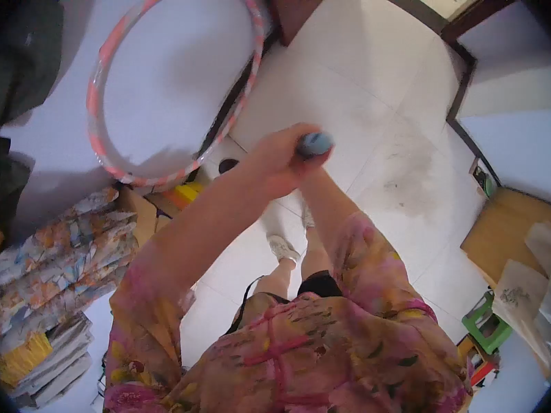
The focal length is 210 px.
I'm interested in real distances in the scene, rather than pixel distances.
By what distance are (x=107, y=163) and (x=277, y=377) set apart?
0.664 meters

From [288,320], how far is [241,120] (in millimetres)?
1016

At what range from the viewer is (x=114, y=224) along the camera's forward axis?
18.82 inches

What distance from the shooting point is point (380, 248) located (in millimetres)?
253

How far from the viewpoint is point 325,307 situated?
0.766 ft

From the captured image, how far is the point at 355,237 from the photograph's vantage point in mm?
275

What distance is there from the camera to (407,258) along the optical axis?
3.668 ft

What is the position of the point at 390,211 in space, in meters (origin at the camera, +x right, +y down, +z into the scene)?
(0.647, 0.025, 1.059)

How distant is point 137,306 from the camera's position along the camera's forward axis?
160 mm

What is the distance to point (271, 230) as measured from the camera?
1.172 meters

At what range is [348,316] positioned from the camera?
0.200m

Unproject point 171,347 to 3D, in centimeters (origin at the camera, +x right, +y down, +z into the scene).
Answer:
(-11.2, 15.0, 16.9)

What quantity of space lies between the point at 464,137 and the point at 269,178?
4.606 feet

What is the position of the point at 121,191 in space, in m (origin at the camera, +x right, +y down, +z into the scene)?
(-0.509, -0.053, 0.563)

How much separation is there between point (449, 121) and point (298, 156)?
1.285 m

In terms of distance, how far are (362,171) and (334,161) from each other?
161 mm

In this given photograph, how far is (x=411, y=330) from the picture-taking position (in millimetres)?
129
